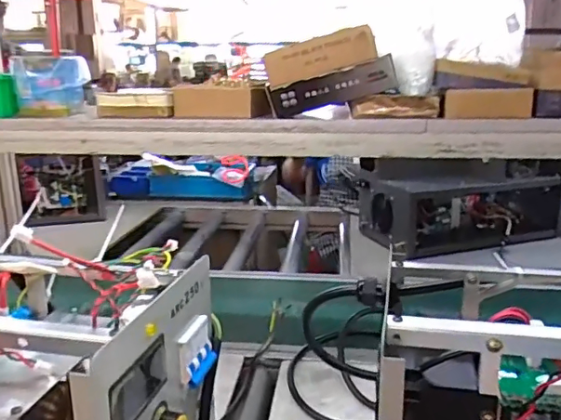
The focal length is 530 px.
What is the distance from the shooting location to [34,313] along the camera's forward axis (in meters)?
0.504

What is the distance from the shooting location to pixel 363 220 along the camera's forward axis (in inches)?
62.68

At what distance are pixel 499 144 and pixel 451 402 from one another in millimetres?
550

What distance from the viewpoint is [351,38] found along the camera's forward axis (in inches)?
31.78

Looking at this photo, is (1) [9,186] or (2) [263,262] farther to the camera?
(2) [263,262]

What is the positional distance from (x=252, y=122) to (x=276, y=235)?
1.411 meters

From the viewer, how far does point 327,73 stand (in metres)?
0.829

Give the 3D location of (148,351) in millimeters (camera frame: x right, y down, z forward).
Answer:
(-97, 104, 389)

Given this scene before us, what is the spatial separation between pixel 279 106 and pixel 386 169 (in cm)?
67.1

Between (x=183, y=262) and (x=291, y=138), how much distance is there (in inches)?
28.19

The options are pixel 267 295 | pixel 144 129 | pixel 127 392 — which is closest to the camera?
pixel 127 392

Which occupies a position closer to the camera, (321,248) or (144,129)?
(144,129)

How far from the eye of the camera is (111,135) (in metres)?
0.904

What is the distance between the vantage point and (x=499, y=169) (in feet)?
4.774

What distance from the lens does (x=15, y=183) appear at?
51.03 inches

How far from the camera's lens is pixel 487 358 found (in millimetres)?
359

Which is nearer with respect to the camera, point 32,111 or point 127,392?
point 127,392

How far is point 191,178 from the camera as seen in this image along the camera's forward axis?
6.570 feet

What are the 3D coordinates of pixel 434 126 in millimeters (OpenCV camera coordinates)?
(237, -129, 816)

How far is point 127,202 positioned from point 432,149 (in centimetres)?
148.3

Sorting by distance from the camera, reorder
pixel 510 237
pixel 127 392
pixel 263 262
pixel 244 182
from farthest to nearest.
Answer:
pixel 263 262 > pixel 244 182 > pixel 510 237 > pixel 127 392

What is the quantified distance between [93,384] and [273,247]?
1.909 meters

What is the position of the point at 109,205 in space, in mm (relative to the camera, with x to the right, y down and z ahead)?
(-651, -16, 2019)
